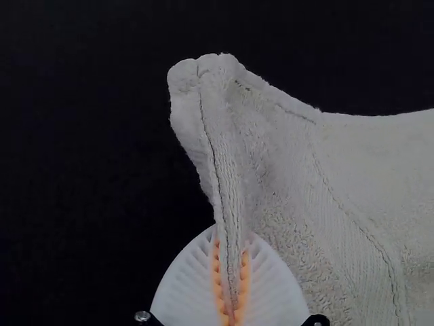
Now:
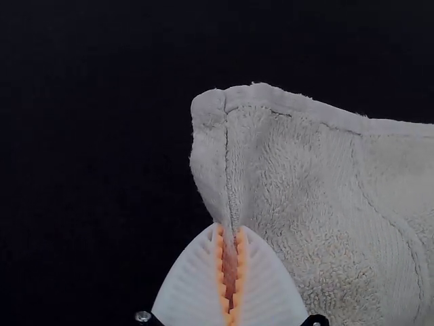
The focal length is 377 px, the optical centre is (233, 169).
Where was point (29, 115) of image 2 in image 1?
[13, 95]
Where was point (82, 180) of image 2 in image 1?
[58, 161]
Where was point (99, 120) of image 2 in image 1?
[80, 96]
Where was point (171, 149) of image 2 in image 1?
[152, 124]
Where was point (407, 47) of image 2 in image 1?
[421, 15]
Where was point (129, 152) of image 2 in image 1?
[108, 129]
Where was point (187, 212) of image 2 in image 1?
[163, 194]
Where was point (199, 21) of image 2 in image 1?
out of view
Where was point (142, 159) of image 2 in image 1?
[120, 136]
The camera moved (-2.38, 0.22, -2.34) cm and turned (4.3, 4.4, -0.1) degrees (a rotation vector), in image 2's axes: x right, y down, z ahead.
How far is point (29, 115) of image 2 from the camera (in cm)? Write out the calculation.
Same point in image 1: (13, 95)
Lens distortion: too large to triangulate
Depth ≈ 22.8 cm
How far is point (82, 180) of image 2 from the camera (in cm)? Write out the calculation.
Same point in image 1: (58, 161)
Lens distortion: too large to triangulate
Depth ≈ 20.6 cm
